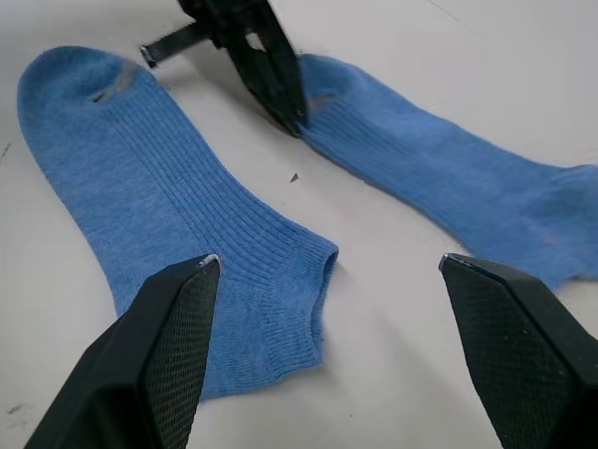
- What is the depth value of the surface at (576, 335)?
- 6.3 cm.
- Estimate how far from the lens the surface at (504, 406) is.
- 7.4 cm.
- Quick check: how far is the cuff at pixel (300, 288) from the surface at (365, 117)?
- 11.8 cm.
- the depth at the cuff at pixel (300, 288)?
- 17.5 cm.
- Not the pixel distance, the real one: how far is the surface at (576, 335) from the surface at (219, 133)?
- 20.1 cm.
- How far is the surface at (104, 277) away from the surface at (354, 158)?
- 14.1 cm.
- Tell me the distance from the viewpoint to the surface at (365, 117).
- 23.6 cm.
